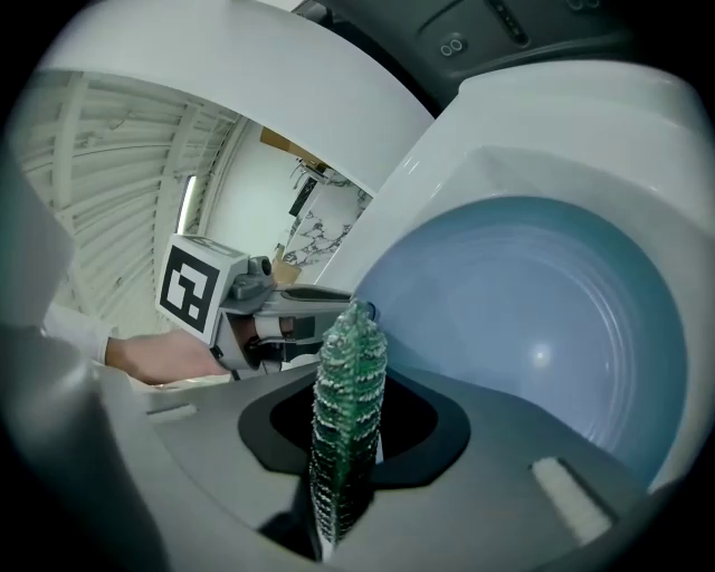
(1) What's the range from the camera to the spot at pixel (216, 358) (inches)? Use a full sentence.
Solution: In camera coordinates, the spot at pixel (216, 358) has a depth of 4.2 inches.
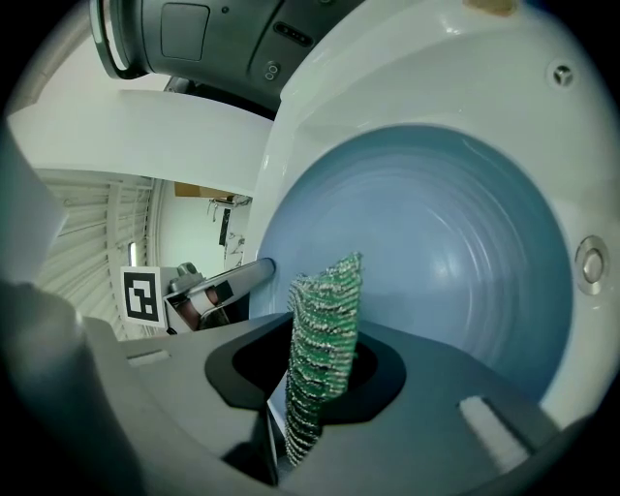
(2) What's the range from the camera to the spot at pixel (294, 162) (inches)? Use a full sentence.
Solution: In camera coordinates, the spot at pixel (294, 162) has a depth of 7.5 inches.
